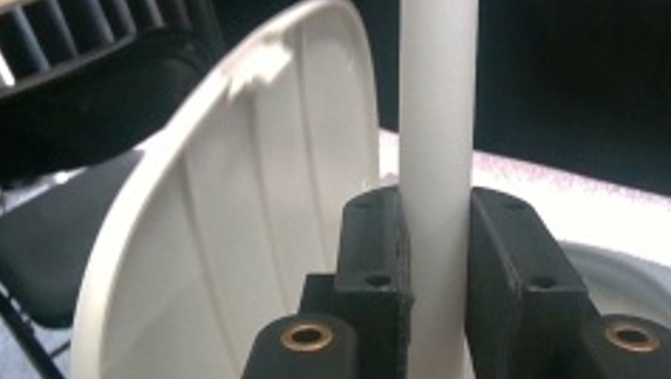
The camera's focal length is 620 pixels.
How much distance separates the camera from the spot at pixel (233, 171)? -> 154 millimeters.
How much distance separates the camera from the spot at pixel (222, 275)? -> 156 millimeters.
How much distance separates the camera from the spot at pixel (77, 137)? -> 857 millimeters.
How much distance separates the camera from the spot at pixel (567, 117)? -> 1307 millimeters.
